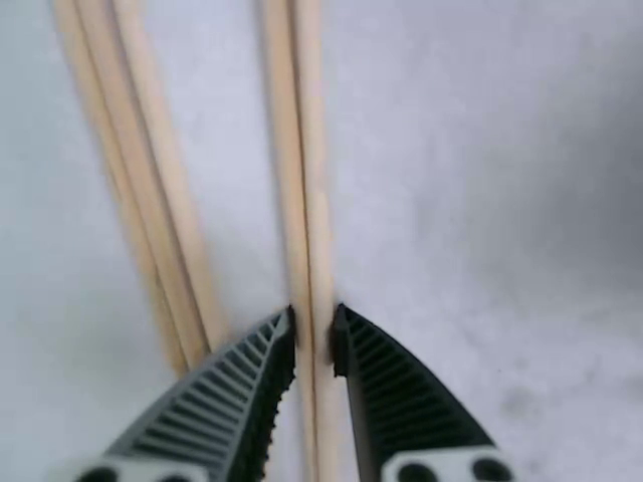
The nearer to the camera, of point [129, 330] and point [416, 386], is point [416, 386].
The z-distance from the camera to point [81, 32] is 11.6 cm.
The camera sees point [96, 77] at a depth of 12.1 cm.
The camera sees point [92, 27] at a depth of 11.6 cm.
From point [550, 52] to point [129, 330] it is 14.5 cm.
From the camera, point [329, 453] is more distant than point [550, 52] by 5.2 cm.
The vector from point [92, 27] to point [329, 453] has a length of 15.0 cm.
